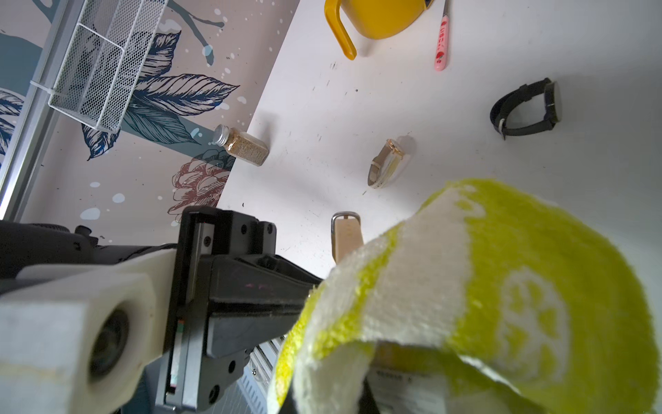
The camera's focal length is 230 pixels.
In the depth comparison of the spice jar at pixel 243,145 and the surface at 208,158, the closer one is the spice jar at pixel 243,145.
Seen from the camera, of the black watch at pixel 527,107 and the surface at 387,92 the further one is the surface at 387,92.
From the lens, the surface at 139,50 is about 45 centimeters away.
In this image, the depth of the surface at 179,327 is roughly 12 centimeters.
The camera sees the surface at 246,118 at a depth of 71 centimeters.
